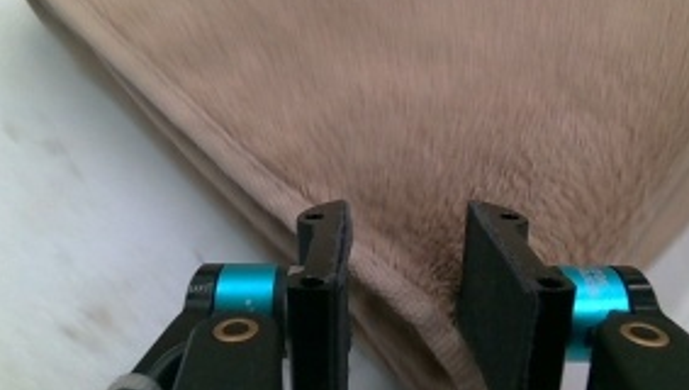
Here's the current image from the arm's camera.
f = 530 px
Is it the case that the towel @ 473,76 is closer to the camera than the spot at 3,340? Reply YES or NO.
NO
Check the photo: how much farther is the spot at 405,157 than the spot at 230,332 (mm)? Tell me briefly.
62 millimetres, approximately.
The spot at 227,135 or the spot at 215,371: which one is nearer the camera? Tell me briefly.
The spot at 215,371, it seems.
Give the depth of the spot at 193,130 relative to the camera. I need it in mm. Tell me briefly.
That's 131 millimetres.
